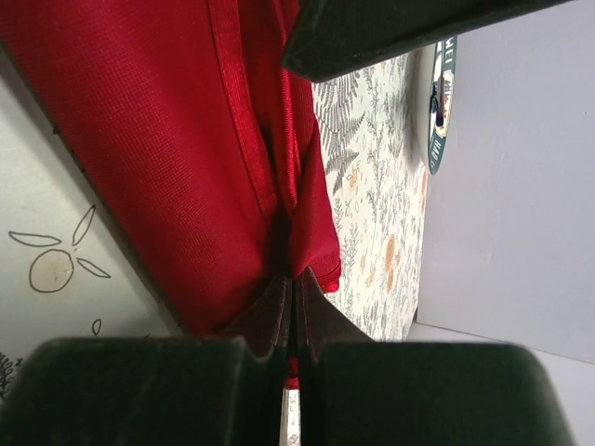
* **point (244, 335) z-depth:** 3.1 inches
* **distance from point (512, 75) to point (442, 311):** 16.1 inches
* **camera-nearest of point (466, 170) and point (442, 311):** point (466, 170)
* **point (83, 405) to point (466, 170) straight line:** 23.5 inches
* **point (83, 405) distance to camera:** 1.2 inches
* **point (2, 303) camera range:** 2.7 inches
